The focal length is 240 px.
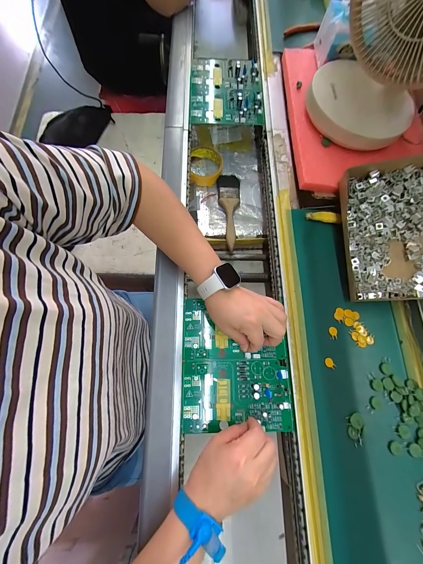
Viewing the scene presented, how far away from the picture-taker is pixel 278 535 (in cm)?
38.0

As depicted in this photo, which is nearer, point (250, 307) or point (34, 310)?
point (34, 310)

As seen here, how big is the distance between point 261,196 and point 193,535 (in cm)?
55.8

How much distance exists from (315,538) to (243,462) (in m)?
0.159

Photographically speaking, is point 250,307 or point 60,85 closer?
point 250,307

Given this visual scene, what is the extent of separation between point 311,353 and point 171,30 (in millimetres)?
767

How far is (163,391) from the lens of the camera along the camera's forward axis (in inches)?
13.50

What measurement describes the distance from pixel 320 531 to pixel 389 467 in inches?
4.92

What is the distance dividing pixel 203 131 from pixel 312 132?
0.277 metres

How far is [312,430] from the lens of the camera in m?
0.326

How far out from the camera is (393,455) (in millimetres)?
326

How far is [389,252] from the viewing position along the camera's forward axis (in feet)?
1.244

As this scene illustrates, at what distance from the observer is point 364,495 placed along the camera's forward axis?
0.315 meters

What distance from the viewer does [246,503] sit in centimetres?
25.5

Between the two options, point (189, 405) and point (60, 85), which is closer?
point (189, 405)

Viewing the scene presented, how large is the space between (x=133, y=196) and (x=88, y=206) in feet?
0.208

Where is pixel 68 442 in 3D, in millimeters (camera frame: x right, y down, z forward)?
(-126, 141, 208)

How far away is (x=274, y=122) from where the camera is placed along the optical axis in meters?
0.487

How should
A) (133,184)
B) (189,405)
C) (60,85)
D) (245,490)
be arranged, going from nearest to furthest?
(245,490) → (133,184) → (189,405) → (60,85)

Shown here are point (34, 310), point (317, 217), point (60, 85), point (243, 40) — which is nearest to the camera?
point (34, 310)

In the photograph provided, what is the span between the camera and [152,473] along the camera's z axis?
1.030ft

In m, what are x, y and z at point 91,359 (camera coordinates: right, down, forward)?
(-0.124, 0.080, 0.245)

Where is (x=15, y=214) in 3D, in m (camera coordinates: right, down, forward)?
(-0.175, -0.061, 0.211)
